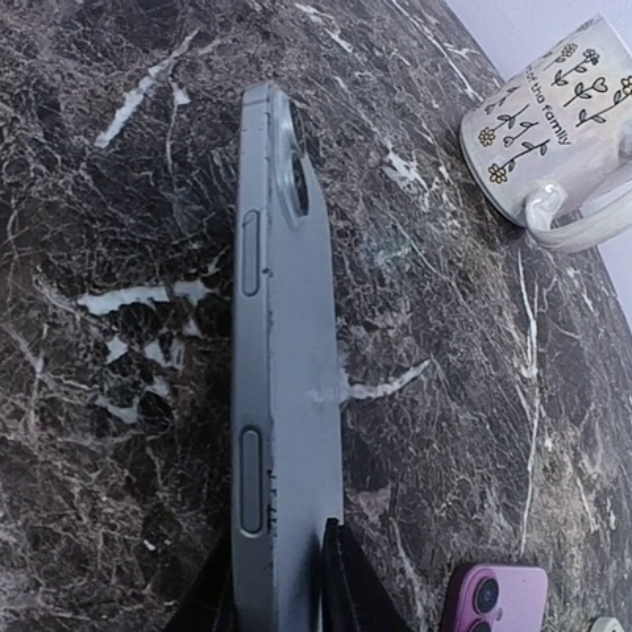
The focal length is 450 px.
What distance is the purple phone @ (490, 598) from the robot's fingertips?
=> 0.109 meters
